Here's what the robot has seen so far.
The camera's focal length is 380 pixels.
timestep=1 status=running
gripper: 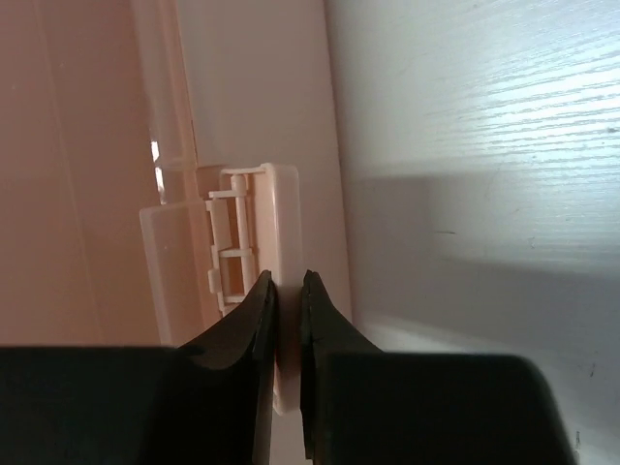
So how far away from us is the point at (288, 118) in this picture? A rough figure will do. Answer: 0.21 meters.
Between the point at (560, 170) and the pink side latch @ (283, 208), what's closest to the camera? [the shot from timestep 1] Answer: The pink side latch @ (283, 208).
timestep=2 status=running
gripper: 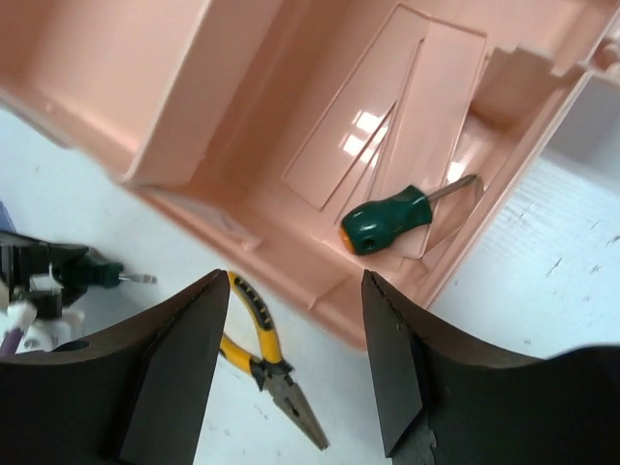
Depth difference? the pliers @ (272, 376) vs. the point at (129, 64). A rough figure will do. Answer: 0.11 meters.
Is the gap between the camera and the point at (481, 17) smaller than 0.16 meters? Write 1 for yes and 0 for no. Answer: 0
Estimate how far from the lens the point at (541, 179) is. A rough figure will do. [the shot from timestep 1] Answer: 0.16 meters.
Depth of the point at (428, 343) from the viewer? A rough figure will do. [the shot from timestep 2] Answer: 0.08 meters.
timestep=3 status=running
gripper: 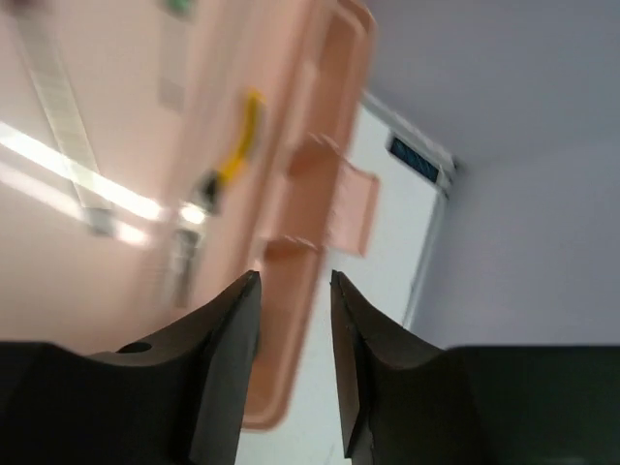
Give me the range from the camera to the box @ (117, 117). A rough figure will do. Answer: 0.25 meters.
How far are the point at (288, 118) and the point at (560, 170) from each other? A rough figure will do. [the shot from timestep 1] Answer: 0.13 meters.
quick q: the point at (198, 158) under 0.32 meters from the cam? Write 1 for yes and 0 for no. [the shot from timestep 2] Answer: 1
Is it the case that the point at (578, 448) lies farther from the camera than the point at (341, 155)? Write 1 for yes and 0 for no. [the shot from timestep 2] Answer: 0
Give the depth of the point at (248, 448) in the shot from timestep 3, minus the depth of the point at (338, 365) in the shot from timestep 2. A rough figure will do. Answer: 0.10 meters.
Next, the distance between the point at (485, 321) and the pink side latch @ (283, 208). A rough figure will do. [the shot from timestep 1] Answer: 0.12 meters.
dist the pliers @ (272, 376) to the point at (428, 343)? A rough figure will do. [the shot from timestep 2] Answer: 0.26 meters.
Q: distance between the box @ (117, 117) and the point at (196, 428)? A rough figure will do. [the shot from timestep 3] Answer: 0.25 meters.
